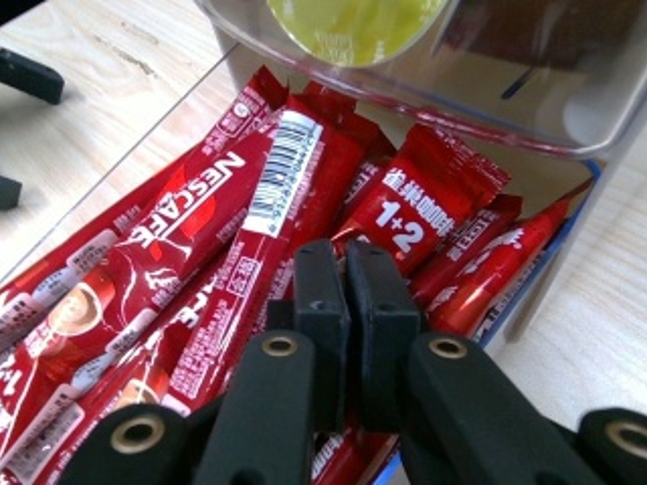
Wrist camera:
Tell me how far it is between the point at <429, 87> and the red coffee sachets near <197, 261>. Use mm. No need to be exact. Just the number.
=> 76
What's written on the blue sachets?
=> The sachets are red, not blue.
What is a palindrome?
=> It's a word or phrase that reads the same forwards and backwards, such as "level".
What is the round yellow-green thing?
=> It looks like a round label or lid, partly cut off by the edge of the photo.
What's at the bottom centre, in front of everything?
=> Black gripper jaws.
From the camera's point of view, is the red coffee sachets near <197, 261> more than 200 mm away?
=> No
